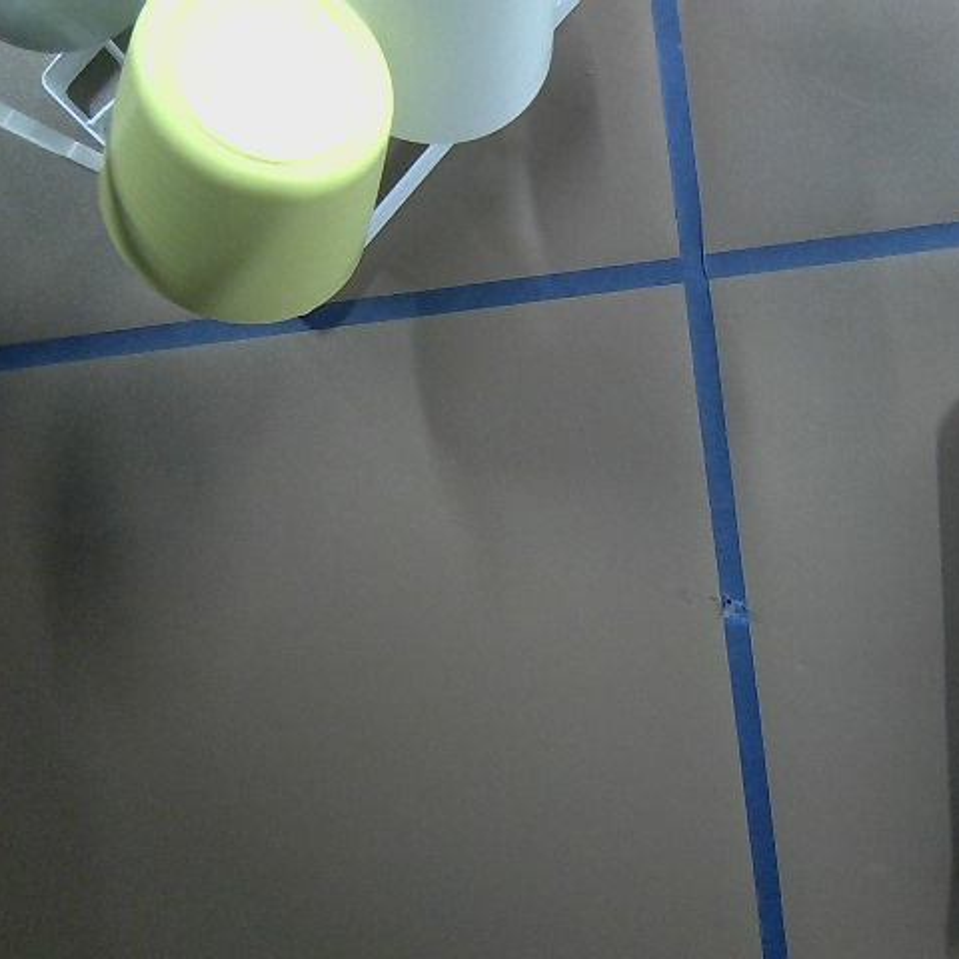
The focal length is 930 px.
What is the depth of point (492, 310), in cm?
36.1
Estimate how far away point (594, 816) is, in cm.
37.2
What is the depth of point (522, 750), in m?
0.371
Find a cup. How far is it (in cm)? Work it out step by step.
Position in the image: (252, 110)
Opposite edges: (112, 126), (379, 179)
Span in pixels = sqrt((379 - 112)**2 + (179 - 126)**2) = 272 px
Real span ~ 6.1 cm
Distance from the camera = focal length * real span / span in pixels = 930 * 6.1 / 272 = 20.9 cm
